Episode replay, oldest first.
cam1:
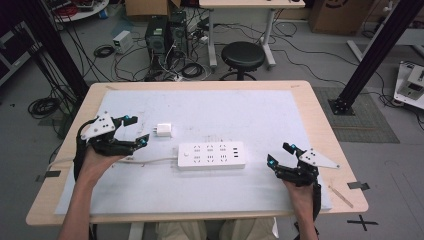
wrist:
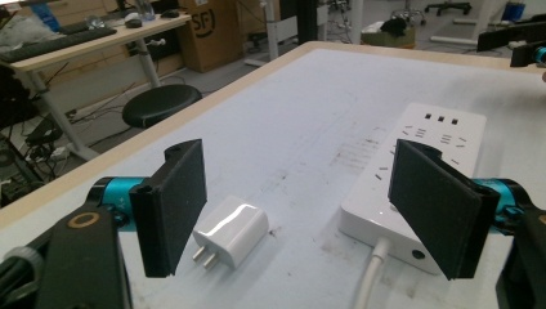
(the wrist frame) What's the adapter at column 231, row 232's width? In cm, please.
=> 6.1 cm
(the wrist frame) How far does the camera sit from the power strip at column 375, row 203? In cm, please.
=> 23.4 cm
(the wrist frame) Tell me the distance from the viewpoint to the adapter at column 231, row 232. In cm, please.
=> 22.8 cm
